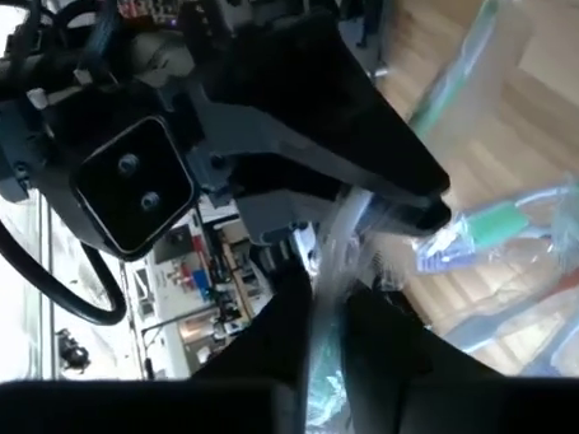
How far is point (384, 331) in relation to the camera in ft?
0.24

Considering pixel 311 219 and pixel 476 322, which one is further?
pixel 476 322

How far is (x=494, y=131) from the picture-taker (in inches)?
15.05

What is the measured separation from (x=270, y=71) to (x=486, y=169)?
0.34 m

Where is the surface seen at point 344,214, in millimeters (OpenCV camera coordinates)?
(15, -1, 113)

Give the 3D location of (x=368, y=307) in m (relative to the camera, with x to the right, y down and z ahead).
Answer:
(0.016, 0.019, 0.084)

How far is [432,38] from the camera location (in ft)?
1.39

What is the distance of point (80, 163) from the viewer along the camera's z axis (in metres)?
0.14

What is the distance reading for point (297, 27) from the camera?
5.23 inches

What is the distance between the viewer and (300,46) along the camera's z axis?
0.14 m

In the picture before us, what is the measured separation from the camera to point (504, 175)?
1.274 ft

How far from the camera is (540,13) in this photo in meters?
0.30

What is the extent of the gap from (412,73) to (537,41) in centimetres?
16.7

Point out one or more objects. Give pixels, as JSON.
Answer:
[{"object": "wrapped toothbrush", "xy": [326, 307]}]

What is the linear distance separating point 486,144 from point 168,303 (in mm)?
3971

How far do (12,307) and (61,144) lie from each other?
12.411 feet

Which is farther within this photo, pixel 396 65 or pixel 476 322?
pixel 396 65

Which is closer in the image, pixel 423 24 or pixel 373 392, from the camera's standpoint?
pixel 373 392
